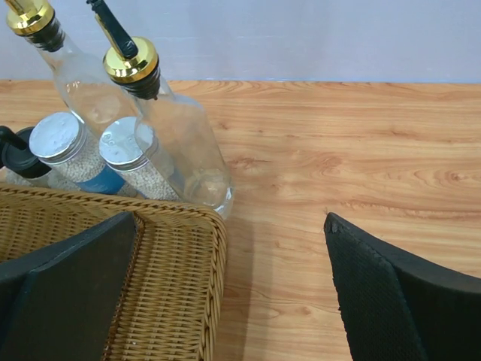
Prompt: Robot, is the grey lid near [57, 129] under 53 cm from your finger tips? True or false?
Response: True

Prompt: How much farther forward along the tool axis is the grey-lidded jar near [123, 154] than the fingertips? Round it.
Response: 14 cm

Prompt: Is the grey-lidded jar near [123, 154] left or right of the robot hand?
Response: Left

